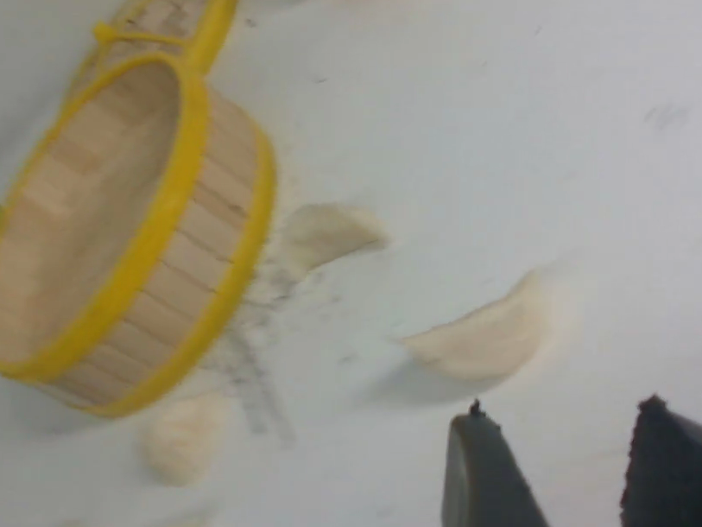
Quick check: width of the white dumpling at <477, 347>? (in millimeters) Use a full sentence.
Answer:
For the white dumpling at <477, 347>, the width is 25 millimeters.
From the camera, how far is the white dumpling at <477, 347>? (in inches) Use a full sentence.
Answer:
In this image, the depth of the white dumpling at <477, 347> is roughly 10.8 inches.
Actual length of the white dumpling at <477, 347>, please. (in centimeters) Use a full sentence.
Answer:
The length of the white dumpling at <477, 347> is about 4.6 centimeters.
